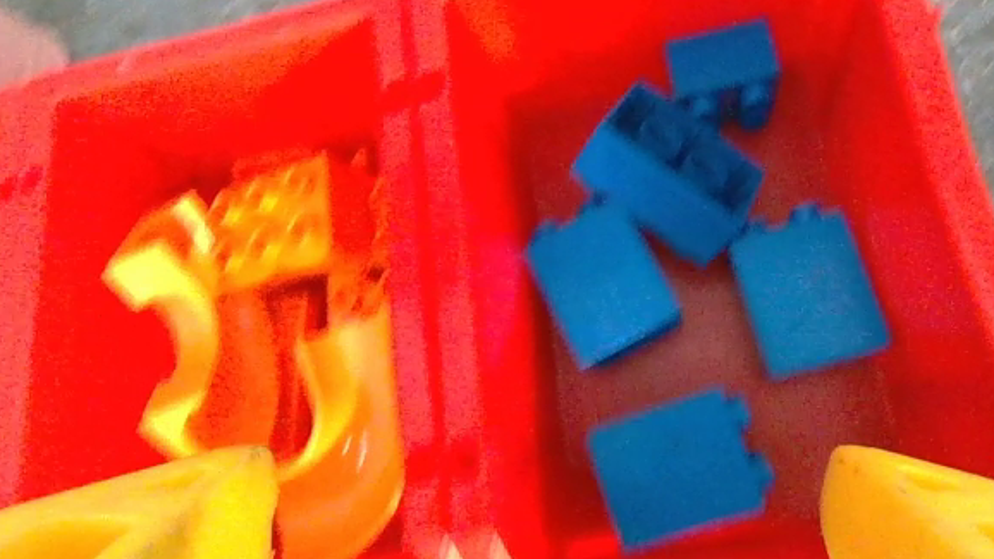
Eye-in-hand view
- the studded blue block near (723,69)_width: 0.031 m
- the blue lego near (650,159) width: 0.048 m
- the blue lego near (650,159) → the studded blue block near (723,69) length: 0.039 m
